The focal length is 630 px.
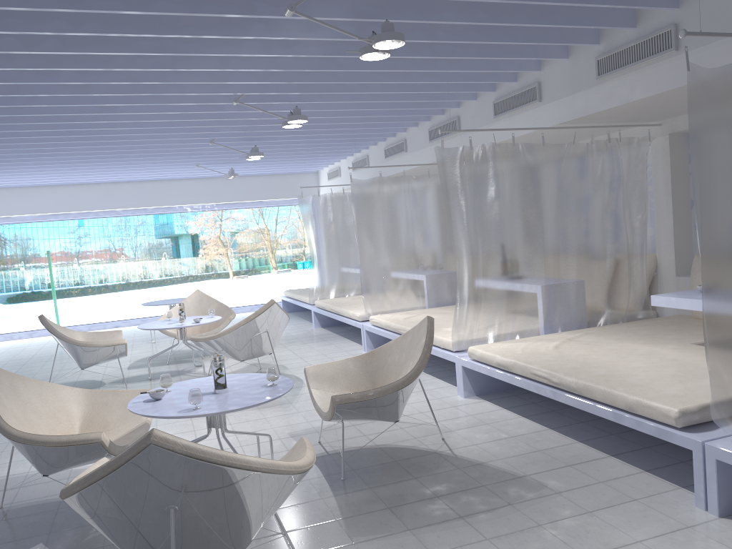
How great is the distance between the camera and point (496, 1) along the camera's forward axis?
3.39 metres

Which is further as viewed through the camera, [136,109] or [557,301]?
[136,109]

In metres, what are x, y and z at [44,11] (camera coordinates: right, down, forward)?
(-1.67, -1.37, 3.30)

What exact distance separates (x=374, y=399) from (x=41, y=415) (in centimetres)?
179

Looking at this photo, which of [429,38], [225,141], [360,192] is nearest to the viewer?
[429,38]

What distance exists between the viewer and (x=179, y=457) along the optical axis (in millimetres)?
1883

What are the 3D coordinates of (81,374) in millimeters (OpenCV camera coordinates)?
(-3076, 1084, 6845)

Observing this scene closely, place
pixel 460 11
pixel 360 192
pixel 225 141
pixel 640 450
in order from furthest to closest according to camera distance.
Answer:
pixel 225 141 > pixel 360 192 > pixel 460 11 > pixel 640 450

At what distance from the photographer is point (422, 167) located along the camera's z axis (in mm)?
7655

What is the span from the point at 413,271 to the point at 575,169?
2432 mm

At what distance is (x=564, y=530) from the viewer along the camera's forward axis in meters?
2.60

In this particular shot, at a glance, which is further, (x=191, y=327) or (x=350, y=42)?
(x=191, y=327)

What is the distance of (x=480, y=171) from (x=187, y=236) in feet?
30.0

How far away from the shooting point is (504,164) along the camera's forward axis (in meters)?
4.79

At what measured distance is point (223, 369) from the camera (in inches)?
126

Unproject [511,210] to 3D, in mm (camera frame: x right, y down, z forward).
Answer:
(1112, -489, 4846)

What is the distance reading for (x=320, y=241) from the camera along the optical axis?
8.92 m

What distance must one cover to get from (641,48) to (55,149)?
6075 mm

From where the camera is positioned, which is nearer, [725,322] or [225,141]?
[725,322]

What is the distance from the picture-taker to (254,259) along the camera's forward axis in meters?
13.2

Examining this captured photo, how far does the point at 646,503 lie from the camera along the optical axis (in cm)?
278

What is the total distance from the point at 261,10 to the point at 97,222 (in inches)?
393

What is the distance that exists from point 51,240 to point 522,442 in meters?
10.8
